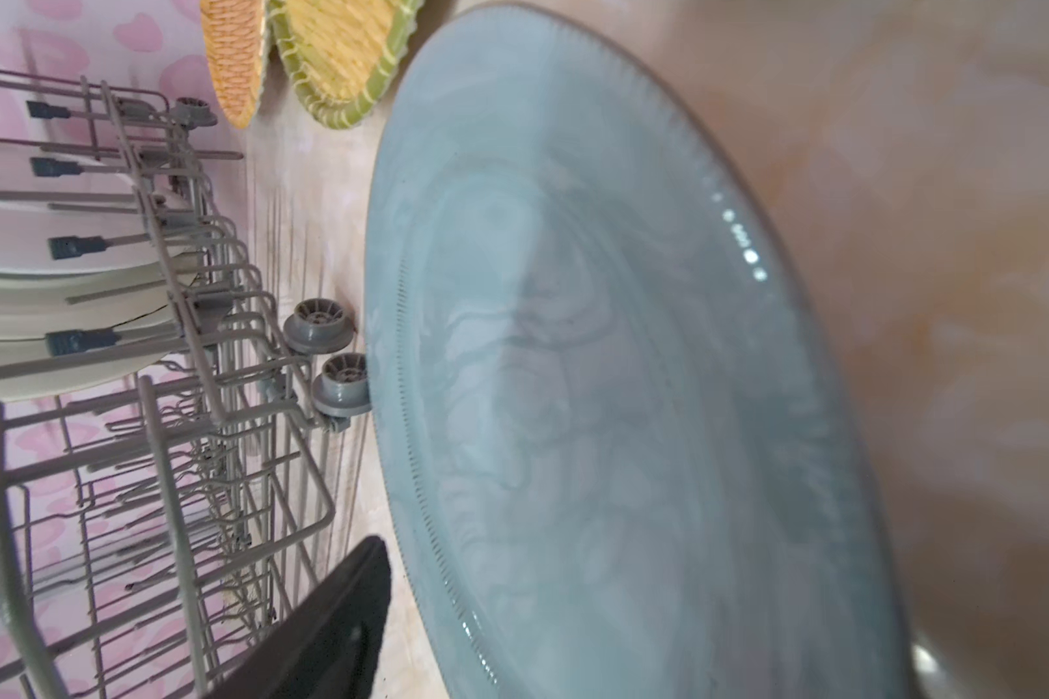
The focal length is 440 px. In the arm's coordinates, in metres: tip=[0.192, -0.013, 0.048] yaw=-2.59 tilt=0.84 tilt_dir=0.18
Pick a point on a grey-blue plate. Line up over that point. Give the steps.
Grey-blue plate: pixel (630, 485)
Where the gripper would land: (632, 501)
Error right in the image ~ -0.001 m
Error up in the image ~ 0.004 m
Image right, in the arm's axes = (cos(yaw), sin(yaw)) = (cos(-2.59), sin(-2.59)) = (-0.852, -0.524)
Image up, in the arm's axes = (-sin(yaw), cos(yaw)) = (0.524, -0.852)
Move = error right * image right + error up * image up = -0.001 * (-0.852, -0.524) + 0.004 * (0.524, -0.852) = (0.003, -0.003) m
Goal = tip + move = (0.192, -0.013) + (0.003, -0.003) = (0.195, -0.016) m
Length of the move = sqrt(0.003**2 + (-0.003)**2) = 0.004 m
Already lined up (within 0.02 m)? 0.004 < 0.02, so yes
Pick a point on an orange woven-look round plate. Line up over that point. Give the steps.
Orange woven-look round plate: pixel (235, 54)
Where the gripper would land: (632, 501)
Error right in the image ~ -0.365 m
Error up in the image ~ 0.182 m
Image right, in the arm's axes = (cos(yaw), sin(yaw)) = (cos(-2.59), sin(-2.59)) = (-0.852, -0.524)
Image up, in the arm's axes = (-sin(yaw), cos(yaw)) = (0.524, -0.852)
Move = error right * image right + error up * image up = -0.365 * (-0.852, -0.524) + 0.182 * (0.524, -0.852) = (0.406, 0.036) m
Goal = tip + move = (0.192, -0.013) + (0.406, 0.036) = (0.598, 0.023) m
Length of the move = sqrt(0.406**2 + 0.036**2) = 0.408 m
Already lined up (within 0.02 m)? 0.408 >= 0.02, so no
